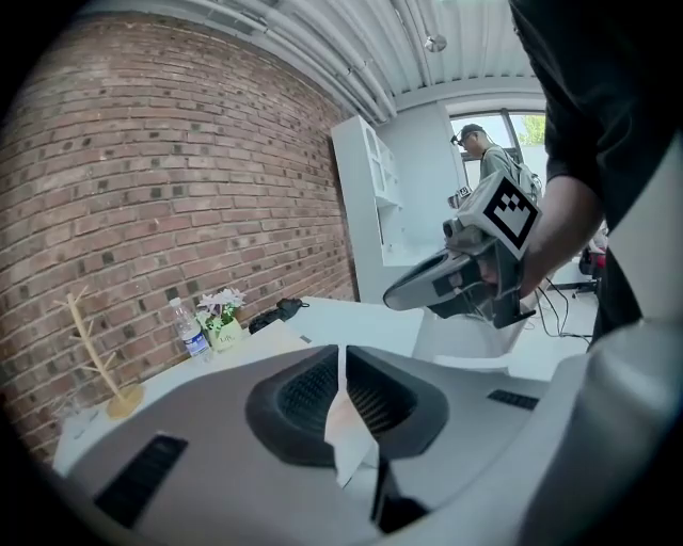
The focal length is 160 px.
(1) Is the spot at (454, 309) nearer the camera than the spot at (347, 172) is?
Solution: yes
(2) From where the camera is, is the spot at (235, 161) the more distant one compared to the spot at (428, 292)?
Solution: yes
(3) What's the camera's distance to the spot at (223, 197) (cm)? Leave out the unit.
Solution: 54.1
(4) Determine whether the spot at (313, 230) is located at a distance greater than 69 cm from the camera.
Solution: yes
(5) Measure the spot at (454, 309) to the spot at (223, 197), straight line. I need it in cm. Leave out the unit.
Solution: 79.7
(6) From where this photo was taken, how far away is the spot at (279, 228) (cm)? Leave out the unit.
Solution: 78.2
